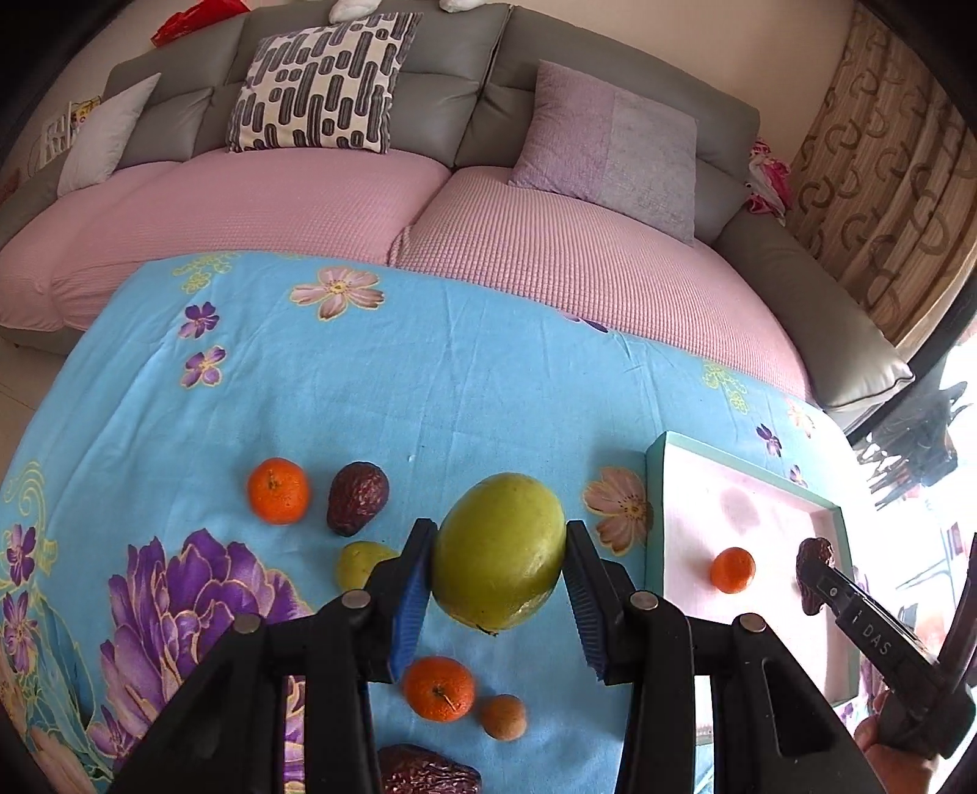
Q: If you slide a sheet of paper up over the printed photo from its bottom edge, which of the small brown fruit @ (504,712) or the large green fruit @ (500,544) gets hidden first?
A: the small brown fruit
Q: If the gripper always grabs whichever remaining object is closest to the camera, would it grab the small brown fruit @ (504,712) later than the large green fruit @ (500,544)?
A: yes
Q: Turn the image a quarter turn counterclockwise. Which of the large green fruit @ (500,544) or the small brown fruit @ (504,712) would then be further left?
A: the large green fruit
